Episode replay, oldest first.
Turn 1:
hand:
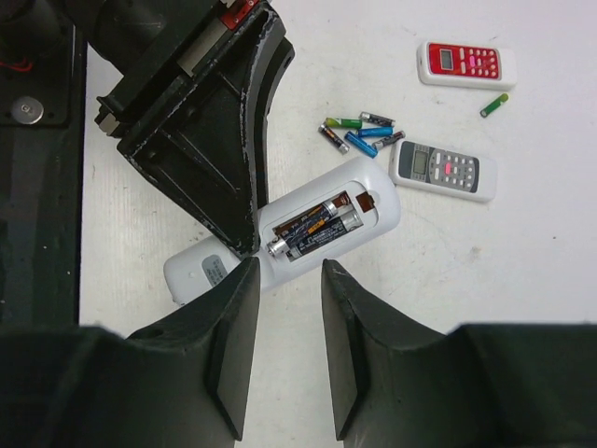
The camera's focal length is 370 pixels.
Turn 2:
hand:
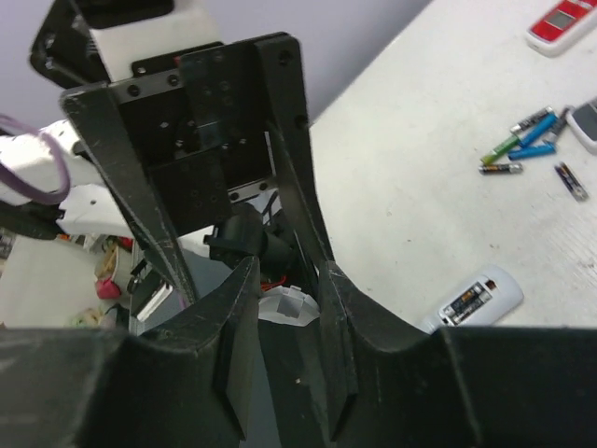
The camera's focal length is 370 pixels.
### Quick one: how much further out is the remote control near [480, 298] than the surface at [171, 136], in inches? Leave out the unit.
5.9

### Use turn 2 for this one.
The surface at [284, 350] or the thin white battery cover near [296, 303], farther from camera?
surface at [284, 350]

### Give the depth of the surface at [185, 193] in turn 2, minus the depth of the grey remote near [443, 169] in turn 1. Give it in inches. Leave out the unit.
-8.5

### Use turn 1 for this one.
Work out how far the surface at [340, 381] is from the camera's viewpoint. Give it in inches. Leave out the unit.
3.6

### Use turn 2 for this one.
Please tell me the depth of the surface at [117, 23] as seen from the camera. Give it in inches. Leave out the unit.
6.5

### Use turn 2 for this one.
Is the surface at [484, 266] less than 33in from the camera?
Yes.

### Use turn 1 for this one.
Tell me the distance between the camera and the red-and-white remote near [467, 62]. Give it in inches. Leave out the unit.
18.1

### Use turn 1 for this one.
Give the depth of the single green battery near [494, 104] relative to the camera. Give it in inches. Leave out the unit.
18.4

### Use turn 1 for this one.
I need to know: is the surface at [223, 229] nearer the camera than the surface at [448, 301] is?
Yes.

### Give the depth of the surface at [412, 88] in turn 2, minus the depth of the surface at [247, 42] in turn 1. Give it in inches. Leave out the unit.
15.1

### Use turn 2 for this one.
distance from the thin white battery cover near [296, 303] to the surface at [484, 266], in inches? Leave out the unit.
12.2

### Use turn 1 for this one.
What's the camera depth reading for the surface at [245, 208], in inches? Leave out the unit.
7.6

